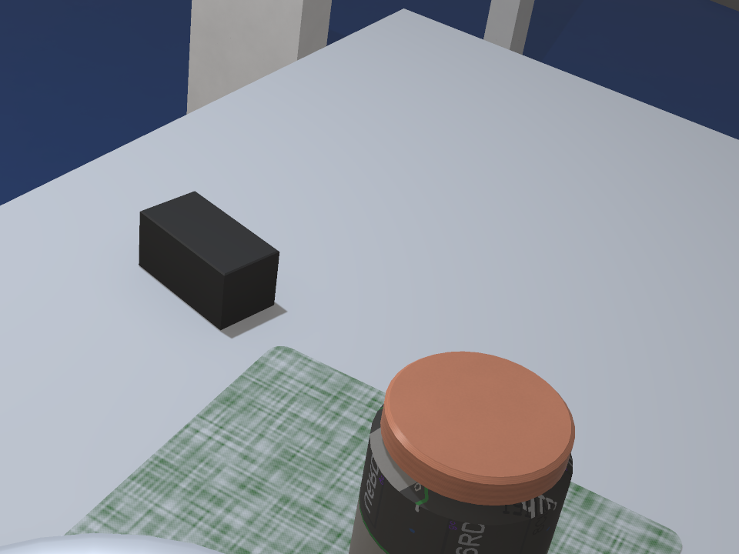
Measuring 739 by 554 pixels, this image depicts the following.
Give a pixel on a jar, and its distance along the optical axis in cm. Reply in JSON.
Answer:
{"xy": [465, 460], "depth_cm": 43.9}

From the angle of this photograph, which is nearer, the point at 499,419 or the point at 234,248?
the point at 499,419

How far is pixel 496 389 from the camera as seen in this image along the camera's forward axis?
0.474 m

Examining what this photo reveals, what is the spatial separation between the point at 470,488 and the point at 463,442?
0.019 metres

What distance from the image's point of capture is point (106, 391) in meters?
0.607

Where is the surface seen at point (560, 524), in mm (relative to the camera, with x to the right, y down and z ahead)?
(92, 119, 571)

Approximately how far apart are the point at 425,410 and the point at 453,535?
1.90 inches

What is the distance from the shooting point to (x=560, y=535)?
565 millimetres

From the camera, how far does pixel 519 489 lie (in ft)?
1.438

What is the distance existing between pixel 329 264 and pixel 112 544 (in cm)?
26.3

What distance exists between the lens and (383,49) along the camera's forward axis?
98.2 centimetres

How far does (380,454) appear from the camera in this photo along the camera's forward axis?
1.513 feet

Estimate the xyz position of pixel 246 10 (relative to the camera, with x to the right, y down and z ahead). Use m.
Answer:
(-0.176, -0.383, 1.701)

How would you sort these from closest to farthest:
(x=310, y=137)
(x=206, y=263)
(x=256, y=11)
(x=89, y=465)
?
(x=89, y=465), (x=206, y=263), (x=310, y=137), (x=256, y=11)

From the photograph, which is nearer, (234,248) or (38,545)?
(38,545)

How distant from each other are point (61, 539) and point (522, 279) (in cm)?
34.3

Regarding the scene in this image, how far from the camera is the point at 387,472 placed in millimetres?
455

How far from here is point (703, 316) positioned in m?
0.730
